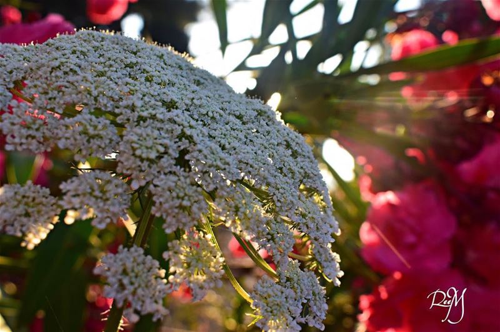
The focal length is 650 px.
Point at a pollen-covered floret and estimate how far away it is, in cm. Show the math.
Location: (134, 282)
Edges: (109, 254), (164, 316)
Size in pixels = sqrt((164 - 109)**2 + (316 - 254)**2) = 83 px
Physical size ~ 1.9 cm
Depth = focal length * physical size / size in pixels = 650 * 1.9 / 83 = 14.9 cm
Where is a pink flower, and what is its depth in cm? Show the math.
Location: (408, 229)
Edges: (362, 254), (447, 209)
Size in pixels = sqrt((447 - 362)**2 + (254 - 209)**2) = 96 px
Physical size ~ 3.9 cm
Depth = focal length * physical size / size in pixels = 650 * 3.9 / 96 = 26.4 cm
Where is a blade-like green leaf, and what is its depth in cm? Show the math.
Location: (54, 266)
Edges: (20, 325), (81, 221)
Size in pixels = sqrt((81 - 20)**2 + (325 - 221)**2) = 121 px
Physical size ~ 4.4 cm
Depth = focal length * physical size / size in pixels = 650 * 4.4 / 121 = 23.6 cm
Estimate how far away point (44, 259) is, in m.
0.238
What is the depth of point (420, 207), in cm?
26.0
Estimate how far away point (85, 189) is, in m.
0.152
